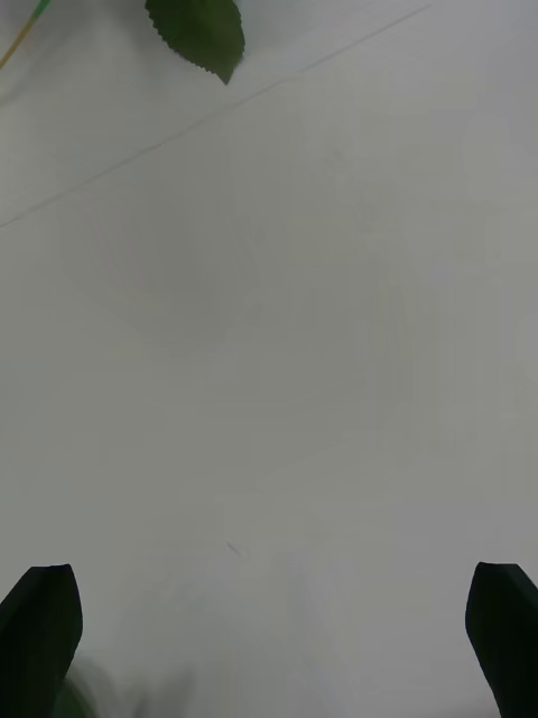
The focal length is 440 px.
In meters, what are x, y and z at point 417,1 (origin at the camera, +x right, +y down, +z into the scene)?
(0.094, -0.220, 0.267)

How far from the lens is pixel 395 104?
0.27 meters

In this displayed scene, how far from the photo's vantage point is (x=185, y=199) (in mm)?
295

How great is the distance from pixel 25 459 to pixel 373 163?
0.32 metres

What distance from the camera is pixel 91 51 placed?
11.98 inches

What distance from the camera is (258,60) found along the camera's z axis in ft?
0.93

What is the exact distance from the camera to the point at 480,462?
268mm

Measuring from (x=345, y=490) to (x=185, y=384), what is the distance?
0.13 metres

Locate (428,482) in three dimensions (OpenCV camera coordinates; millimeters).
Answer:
(103, 76, 274)

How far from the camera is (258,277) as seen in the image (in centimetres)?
28.9

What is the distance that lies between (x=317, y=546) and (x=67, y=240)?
0.891 ft

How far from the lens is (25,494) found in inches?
12.72

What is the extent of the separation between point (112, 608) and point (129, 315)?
21.0 centimetres

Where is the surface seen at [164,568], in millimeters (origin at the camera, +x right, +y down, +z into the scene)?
(-69, 145, 306)

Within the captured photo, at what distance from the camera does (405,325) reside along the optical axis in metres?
0.27

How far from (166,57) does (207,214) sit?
0.367ft

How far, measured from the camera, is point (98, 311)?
0.31m

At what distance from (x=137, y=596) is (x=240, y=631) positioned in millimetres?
77
